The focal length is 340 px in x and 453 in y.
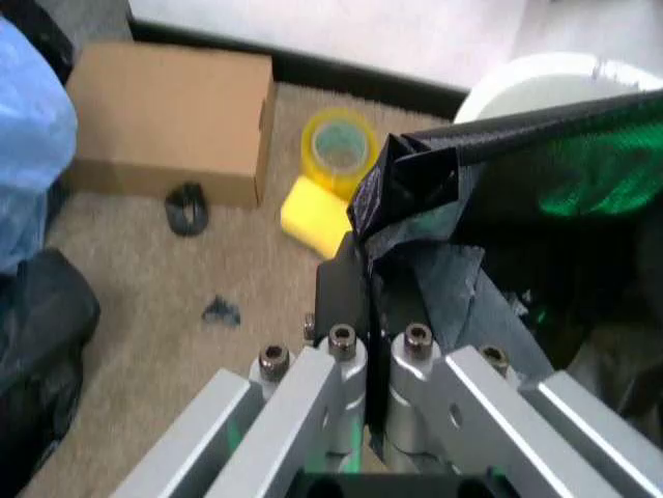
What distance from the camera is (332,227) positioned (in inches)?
18.11

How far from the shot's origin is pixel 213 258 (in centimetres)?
45.9

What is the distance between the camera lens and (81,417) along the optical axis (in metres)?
0.371

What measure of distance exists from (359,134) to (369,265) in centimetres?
42.3

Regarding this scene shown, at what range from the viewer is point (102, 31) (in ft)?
2.023

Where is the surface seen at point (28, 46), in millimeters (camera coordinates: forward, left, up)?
(382, 344, 176)

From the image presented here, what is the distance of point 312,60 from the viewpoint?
1.863 feet

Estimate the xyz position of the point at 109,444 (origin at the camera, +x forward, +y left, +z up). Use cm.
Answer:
(36.4, 24.0, -15.7)

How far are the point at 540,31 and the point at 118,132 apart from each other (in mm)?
607

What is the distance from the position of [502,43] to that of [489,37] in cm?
2.2

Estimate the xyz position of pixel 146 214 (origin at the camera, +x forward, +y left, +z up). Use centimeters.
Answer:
(47.6, 26.0, 4.0)

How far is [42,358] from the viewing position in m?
0.329

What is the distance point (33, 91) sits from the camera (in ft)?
1.163

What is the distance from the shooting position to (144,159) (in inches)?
17.76

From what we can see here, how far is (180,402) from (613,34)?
0.683m

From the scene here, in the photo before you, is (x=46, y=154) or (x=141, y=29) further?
(x=141, y=29)

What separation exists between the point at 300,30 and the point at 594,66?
0.407 metres

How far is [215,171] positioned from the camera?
1.482 feet

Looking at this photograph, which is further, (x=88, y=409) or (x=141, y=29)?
(x=141, y=29)

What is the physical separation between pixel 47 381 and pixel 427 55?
58.6cm
